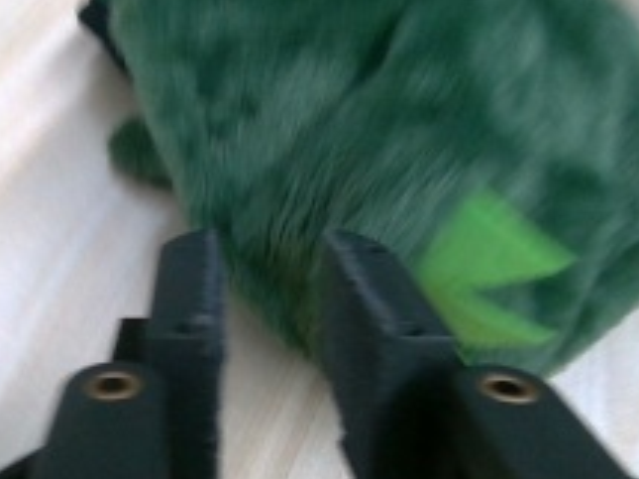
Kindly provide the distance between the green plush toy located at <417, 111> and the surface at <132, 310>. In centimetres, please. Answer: 9cm
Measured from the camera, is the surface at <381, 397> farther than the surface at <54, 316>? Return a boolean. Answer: false
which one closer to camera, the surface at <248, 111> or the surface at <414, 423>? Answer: the surface at <414, 423>
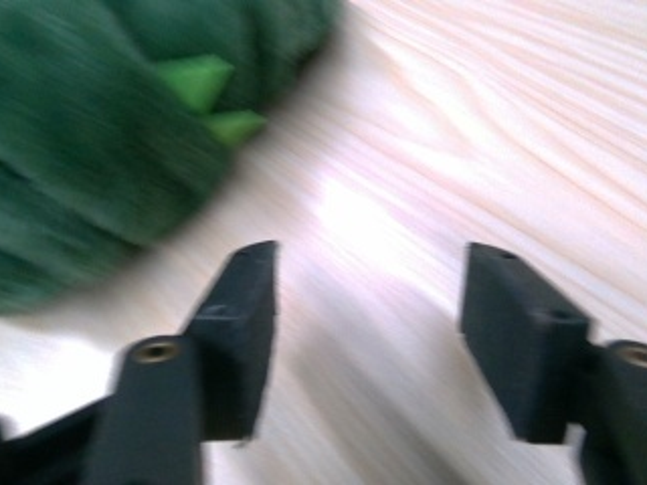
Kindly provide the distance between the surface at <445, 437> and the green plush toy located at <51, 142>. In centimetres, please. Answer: 12cm
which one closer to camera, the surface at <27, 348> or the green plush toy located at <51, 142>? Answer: the green plush toy located at <51, 142>
